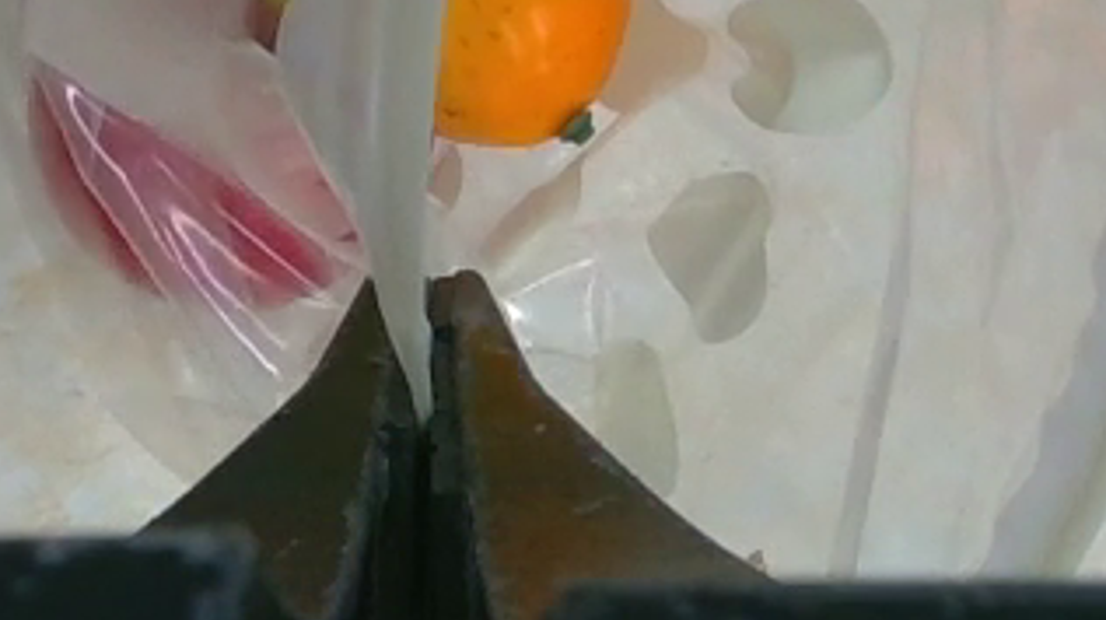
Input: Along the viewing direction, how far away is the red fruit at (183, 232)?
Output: 12.6 in
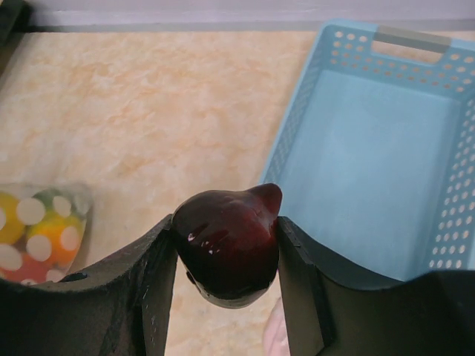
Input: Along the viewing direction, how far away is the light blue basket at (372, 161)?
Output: 14.9 in
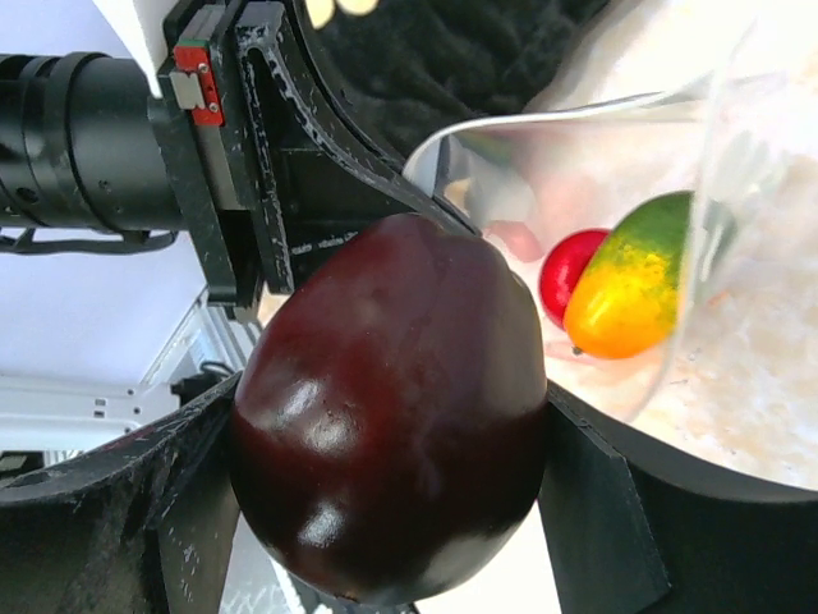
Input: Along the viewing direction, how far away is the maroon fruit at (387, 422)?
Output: 3.5 in
